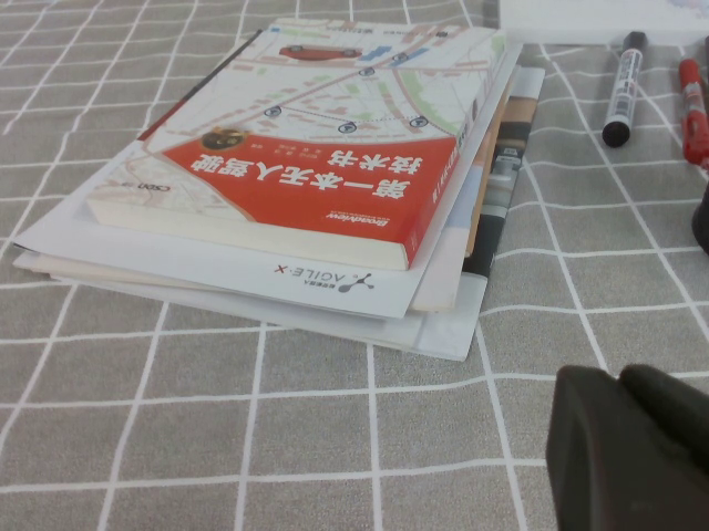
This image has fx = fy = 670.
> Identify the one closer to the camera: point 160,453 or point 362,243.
point 160,453
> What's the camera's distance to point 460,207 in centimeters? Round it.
34 cm
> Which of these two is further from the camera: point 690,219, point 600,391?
point 690,219
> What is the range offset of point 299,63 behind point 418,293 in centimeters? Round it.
16 cm
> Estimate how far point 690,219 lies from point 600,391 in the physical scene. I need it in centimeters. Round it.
29 cm
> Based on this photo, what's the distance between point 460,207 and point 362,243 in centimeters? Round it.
6 cm
